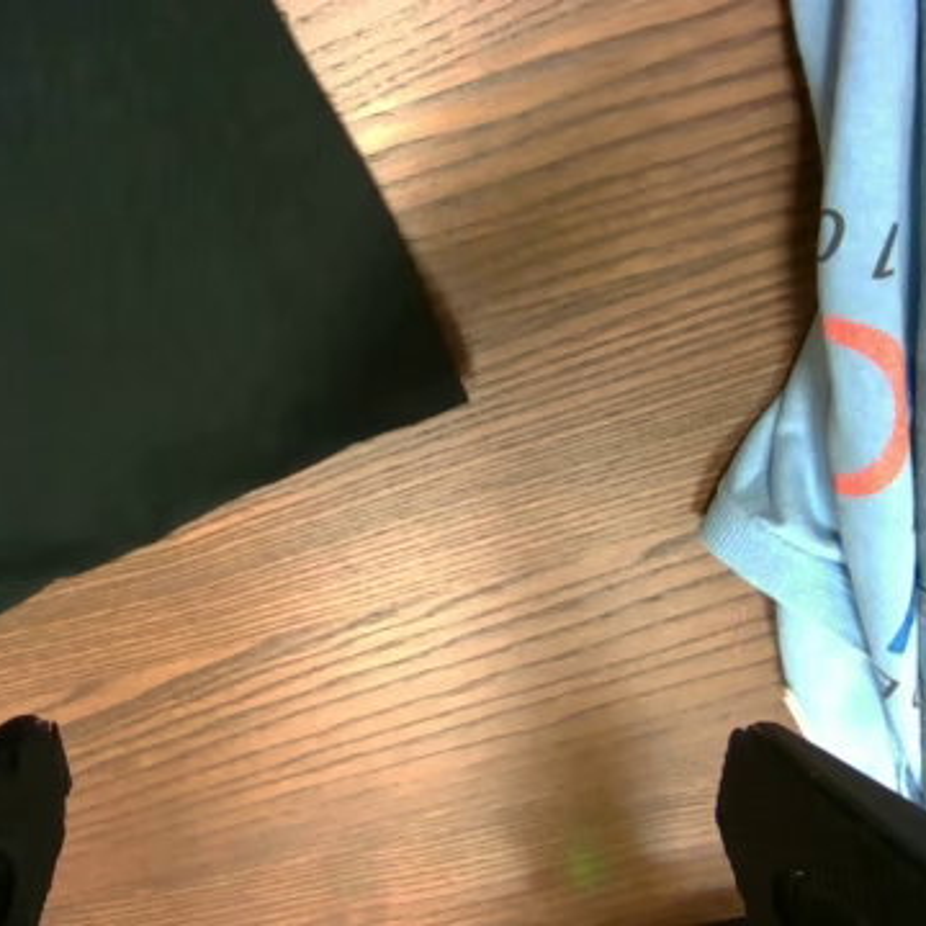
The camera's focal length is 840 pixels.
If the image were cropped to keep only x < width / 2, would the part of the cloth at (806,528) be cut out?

yes

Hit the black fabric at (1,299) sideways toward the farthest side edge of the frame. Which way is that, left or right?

right

